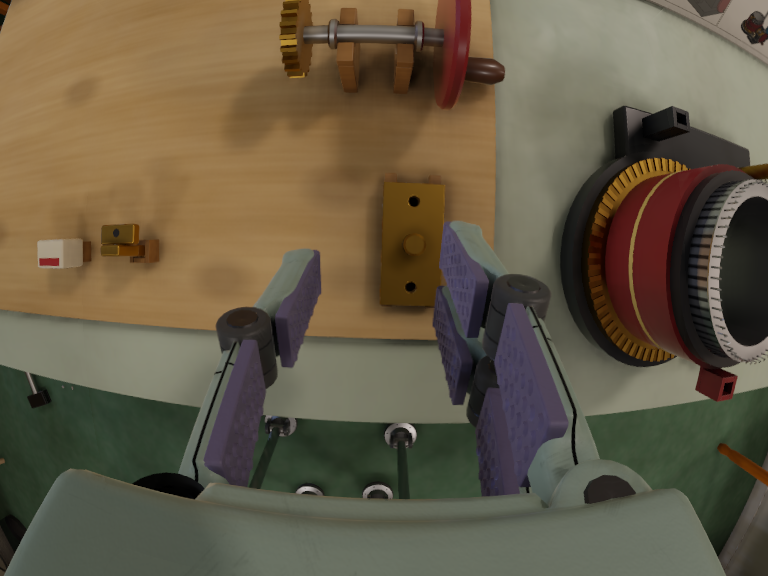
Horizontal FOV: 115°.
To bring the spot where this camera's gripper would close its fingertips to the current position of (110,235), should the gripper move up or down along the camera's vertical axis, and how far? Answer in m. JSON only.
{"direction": "up", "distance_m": 0.039}

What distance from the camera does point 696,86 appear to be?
256 millimetres

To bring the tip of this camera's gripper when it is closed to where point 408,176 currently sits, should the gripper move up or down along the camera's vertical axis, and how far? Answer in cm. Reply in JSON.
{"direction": "up", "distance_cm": 7.9}

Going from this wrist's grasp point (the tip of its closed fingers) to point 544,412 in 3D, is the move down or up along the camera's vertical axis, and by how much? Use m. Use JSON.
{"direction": "down", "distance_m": 0.017}

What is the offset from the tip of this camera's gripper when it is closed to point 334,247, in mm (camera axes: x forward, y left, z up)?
(131, 32, 31)

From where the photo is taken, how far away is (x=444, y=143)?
25.3cm

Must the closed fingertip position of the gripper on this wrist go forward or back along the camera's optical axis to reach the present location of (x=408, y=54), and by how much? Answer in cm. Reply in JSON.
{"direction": "forward", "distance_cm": 6.5}

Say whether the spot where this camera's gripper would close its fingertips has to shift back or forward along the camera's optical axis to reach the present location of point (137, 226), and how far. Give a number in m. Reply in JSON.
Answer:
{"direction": "forward", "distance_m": 0.088}

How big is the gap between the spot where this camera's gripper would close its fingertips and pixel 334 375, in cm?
17.1

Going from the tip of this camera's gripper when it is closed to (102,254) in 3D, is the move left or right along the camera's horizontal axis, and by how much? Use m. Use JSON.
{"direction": "left", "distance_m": 0.186}

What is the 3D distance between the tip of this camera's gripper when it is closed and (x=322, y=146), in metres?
0.164

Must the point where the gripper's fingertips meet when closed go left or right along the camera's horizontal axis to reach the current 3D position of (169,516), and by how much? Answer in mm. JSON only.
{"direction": "left", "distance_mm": 21}

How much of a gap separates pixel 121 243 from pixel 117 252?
0.035ft

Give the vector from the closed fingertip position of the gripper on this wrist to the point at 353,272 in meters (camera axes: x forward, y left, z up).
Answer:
(0.133, 0.019, 0.013)

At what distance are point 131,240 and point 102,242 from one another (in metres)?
0.027

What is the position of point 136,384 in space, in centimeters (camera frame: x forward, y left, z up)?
(28.6, 22.0, -8.6)

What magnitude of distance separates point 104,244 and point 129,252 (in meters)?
0.022

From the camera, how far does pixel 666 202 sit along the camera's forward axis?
0.185 meters

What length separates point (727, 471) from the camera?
117.4 cm

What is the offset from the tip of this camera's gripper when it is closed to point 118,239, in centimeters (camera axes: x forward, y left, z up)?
(8.5, 17.7, 3.5)
